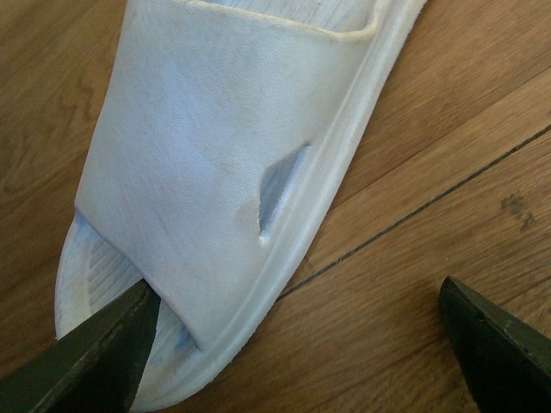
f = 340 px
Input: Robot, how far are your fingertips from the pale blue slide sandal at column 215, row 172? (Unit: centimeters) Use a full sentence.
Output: Distance from the claw tips to the pale blue slide sandal at column 215, row 172 is estimated at 4cm.
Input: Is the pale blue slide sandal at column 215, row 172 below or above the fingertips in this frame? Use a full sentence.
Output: In the frame, the pale blue slide sandal at column 215, row 172 is above the fingertips.
